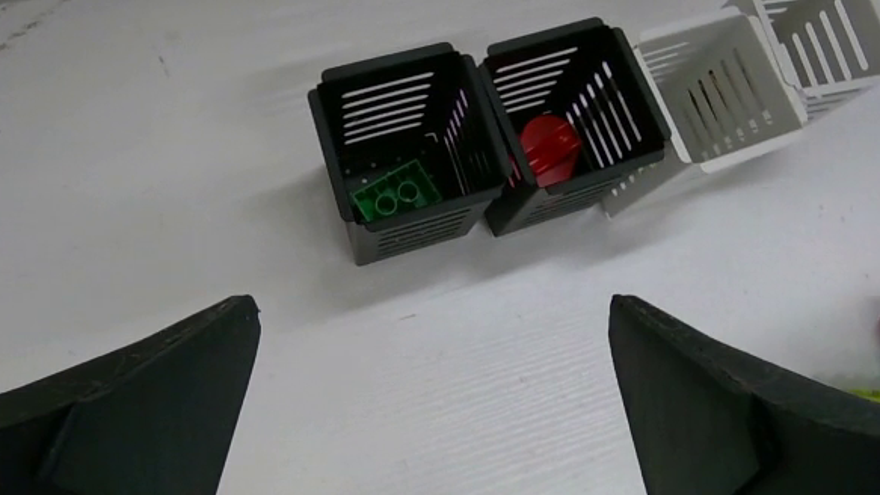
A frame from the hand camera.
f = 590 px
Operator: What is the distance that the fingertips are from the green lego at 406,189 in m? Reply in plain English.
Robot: The gap between the jaw tips and the green lego at 406,189 is about 0.235m.
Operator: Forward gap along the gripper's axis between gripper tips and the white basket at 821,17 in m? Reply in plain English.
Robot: Projected onto the approach axis, the distance from the fingertips to the white basket at 821,17 comes to 0.276m.
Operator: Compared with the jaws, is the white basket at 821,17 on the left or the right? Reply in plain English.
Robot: For alignment with the white basket at 821,17, the direction of travel is right.
